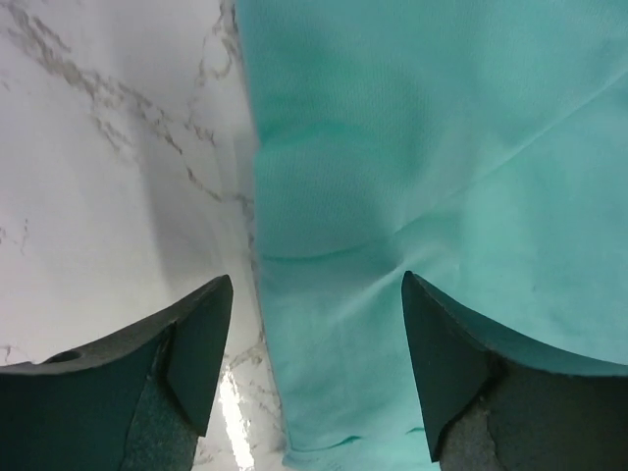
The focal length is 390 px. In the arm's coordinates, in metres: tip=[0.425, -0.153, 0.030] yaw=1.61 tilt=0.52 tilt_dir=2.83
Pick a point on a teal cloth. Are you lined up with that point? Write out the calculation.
Teal cloth: at (444, 137)
Where the gripper would land: (309, 270)
Gap right in the image ≈ 0.055 m
Gap up in the image ≈ 0.053 m
Image right, in the arm's axes = (cos(yaw), sin(yaw)) = (cos(1.61), sin(1.61)) = (-0.039, 0.999)
Image up, in the arm's axes = (-sin(yaw), cos(yaw)) = (-0.999, -0.039)
Move = gap right · image right + gap up · image up = 0.055 · (-0.039, 0.999) + 0.053 · (-0.999, -0.039) = (-0.055, 0.053) m
New position = tip + move = (0.425, -0.153) + (-0.055, 0.053) = (0.370, -0.100) m
Distance to move = √((-0.055)² + 0.053²) = 0.076 m
Lined up (within 0.02 m)? 0.076 ≥ 0.02, so no
